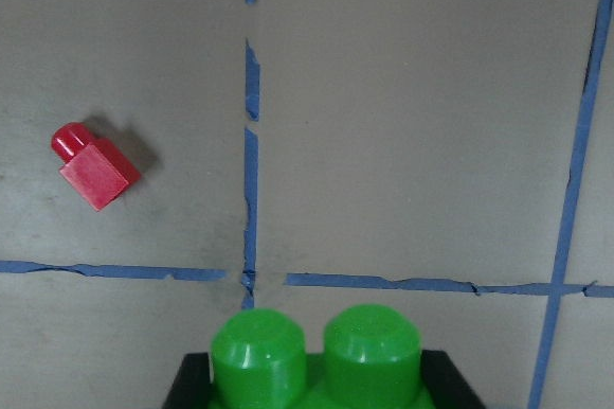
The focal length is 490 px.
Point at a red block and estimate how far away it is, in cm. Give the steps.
Pixel: (97, 170)
Edge pixels: (59, 129), (119, 193)
Size in pixels = √((119 - 59)² + (193 - 129)²) = 88 px
True size ≈ 5.9 cm
Depth = focal length · true size / size in pixels = 490 · 5.9 / 88 = 32.9 cm
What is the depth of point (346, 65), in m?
0.341
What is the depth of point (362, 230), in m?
0.370
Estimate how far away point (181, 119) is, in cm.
34.9
